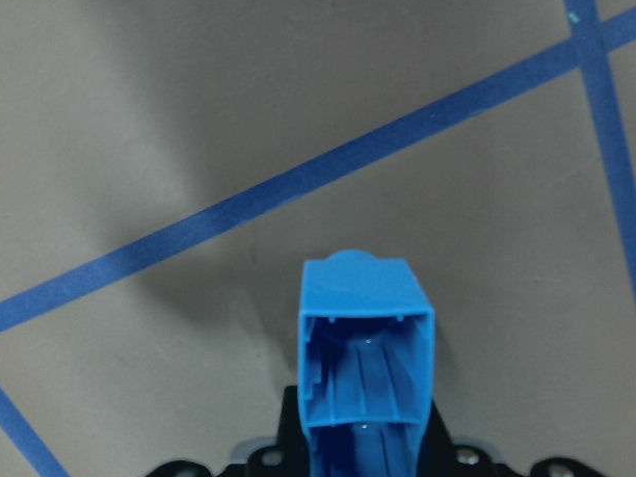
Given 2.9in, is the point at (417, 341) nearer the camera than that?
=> no
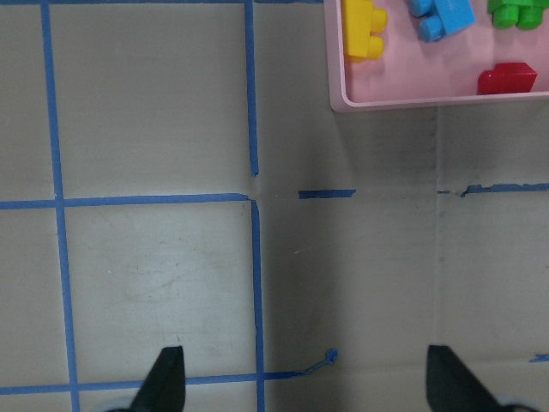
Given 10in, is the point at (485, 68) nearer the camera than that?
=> no
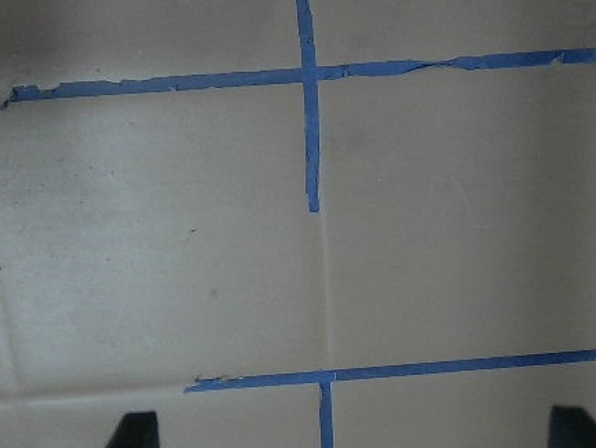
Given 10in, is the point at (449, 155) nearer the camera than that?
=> no
